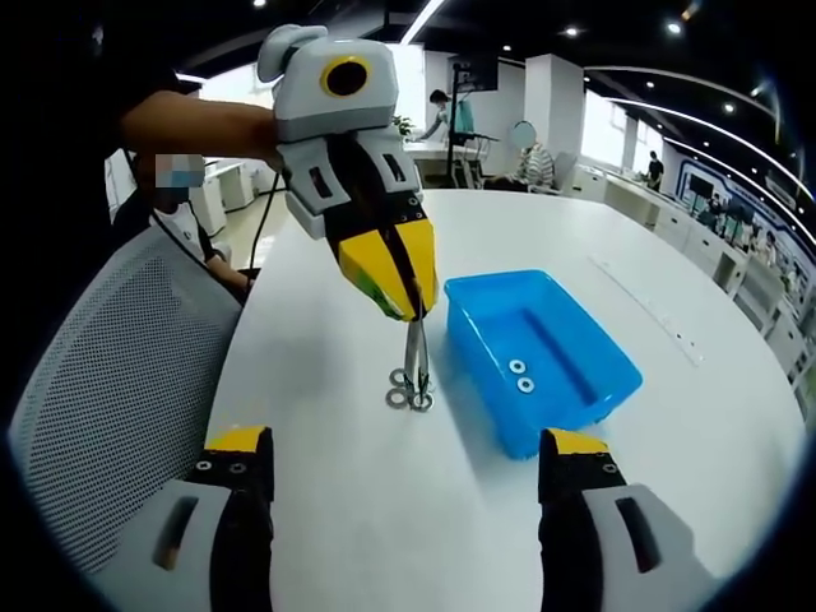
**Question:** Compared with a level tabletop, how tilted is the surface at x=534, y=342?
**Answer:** 2 deg

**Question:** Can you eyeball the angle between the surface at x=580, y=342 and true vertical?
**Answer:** 7 deg

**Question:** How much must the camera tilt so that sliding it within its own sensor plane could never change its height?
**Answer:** 52 deg

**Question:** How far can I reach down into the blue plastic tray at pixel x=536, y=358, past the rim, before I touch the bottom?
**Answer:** 5 cm

